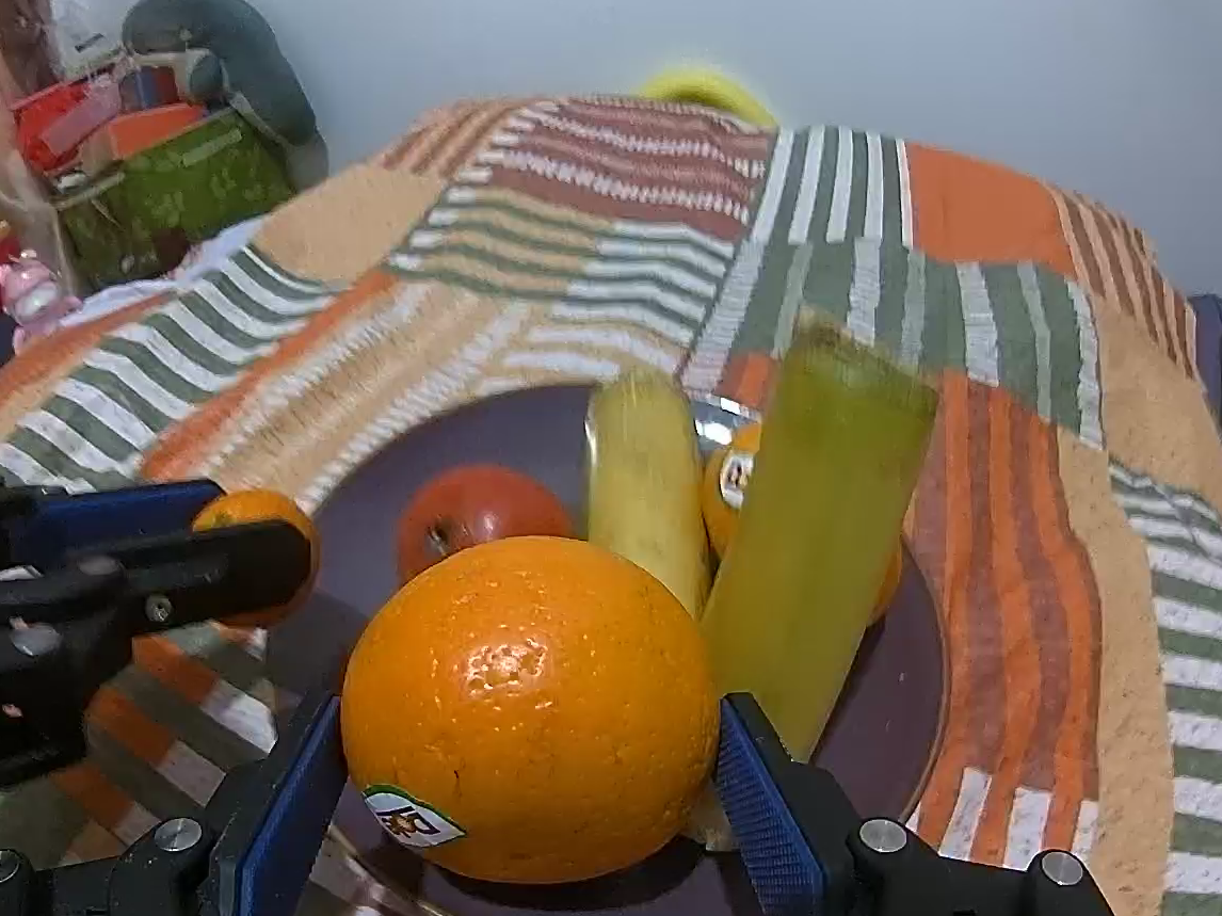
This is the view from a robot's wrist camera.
| farthest of the plate at <677, 906> and the large orange at <529, 704> | The plate |
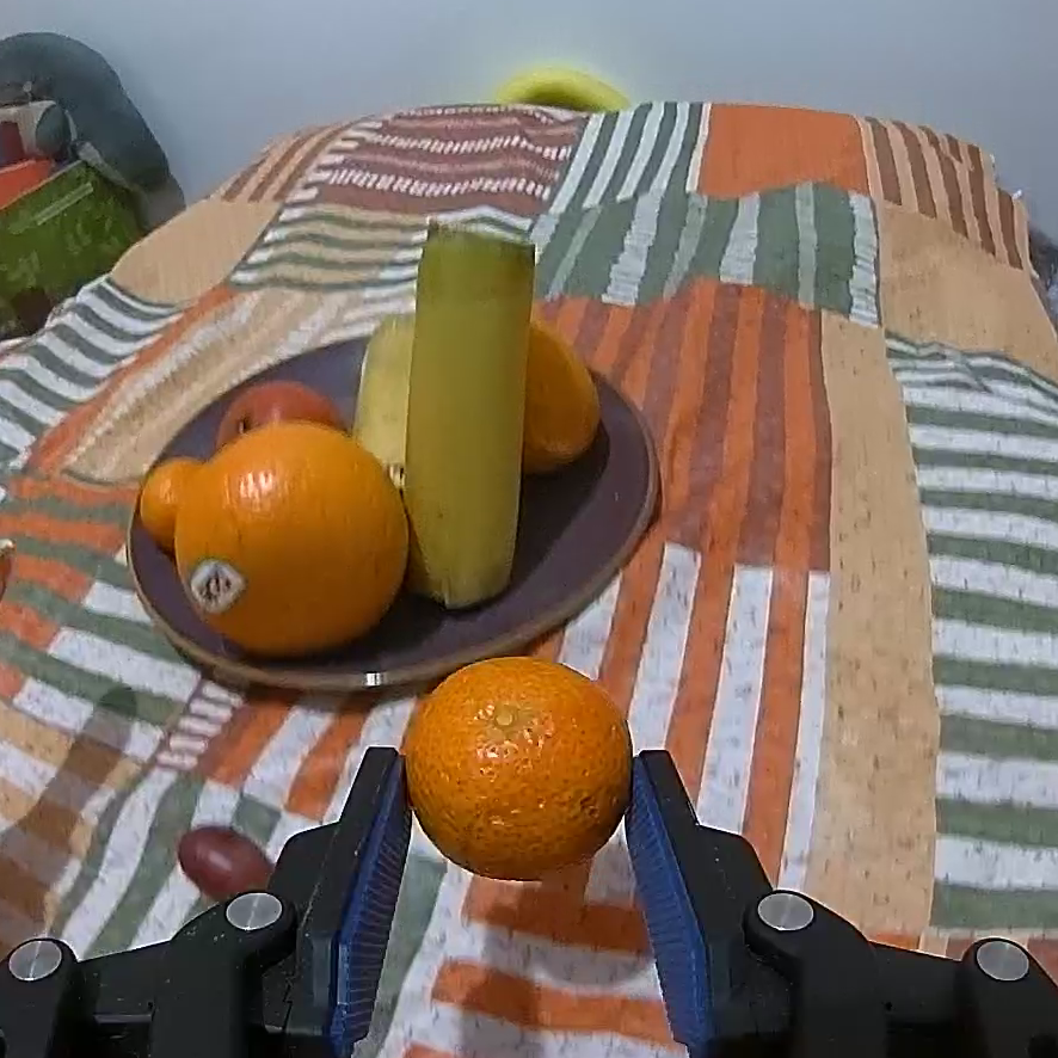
| farthest of the plate at <582, 517> and the big orange at <516, 749> | The plate |
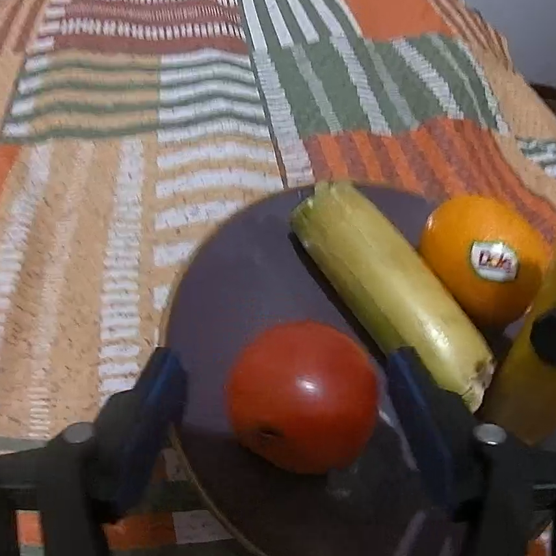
| farthest of the tomato at <302, 385> and the corn cob at <374, 268> | The corn cob |
